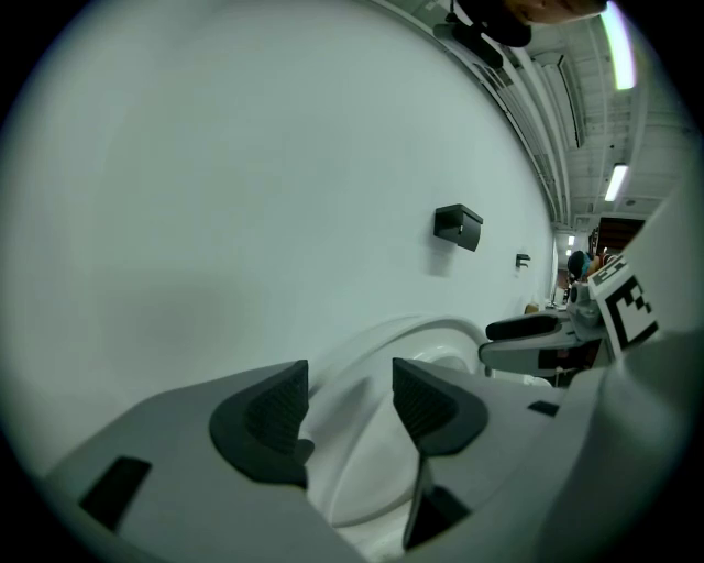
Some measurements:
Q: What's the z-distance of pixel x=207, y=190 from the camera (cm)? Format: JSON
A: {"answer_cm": 27.1}
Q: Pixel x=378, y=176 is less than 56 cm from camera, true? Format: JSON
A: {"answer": true}
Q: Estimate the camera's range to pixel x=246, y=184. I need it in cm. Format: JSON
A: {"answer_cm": 30.5}
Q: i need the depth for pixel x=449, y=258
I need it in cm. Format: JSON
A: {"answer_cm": 59.4}
